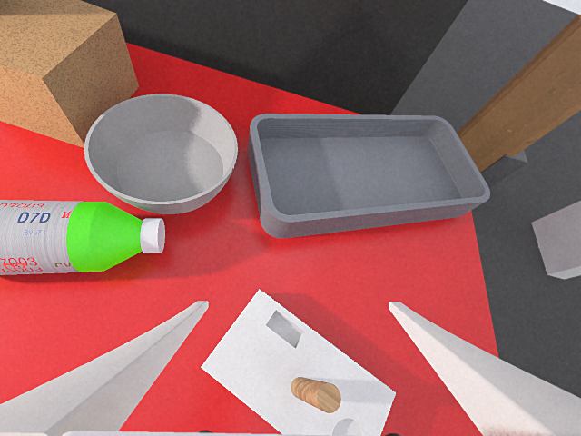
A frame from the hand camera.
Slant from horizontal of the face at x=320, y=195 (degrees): 0
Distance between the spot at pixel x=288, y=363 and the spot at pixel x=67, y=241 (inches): 7.5
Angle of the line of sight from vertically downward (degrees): 30
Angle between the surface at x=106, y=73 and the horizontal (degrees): 90
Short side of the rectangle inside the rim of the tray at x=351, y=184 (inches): 5.0
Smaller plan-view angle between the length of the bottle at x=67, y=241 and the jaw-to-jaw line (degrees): 7
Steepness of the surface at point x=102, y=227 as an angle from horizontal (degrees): 30
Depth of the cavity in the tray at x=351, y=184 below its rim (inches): 1.3
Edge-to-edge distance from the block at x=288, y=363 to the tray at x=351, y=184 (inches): 2.5
